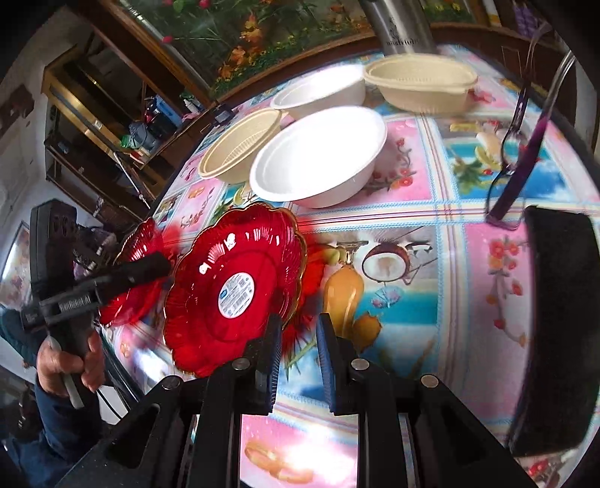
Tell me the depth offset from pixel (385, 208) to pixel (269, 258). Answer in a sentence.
Measured from the camera, pixel (269, 258) sits behind pixel (385, 208) by 31 millimetres.
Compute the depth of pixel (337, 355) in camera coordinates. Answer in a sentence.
Pixel (337, 355) lies at roughly 82 millimetres from the camera.
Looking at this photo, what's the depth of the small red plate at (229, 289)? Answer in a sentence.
As far as I can tell, the small red plate at (229, 289) is 214 millimetres from the camera.
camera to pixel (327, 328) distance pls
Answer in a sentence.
In camera coordinates, pixel (327, 328) has a depth of 100 millimetres.
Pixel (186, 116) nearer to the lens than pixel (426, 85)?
No.
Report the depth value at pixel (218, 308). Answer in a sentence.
The estimated depth of pixel (218, 308) from the camera is 210 millimetres.
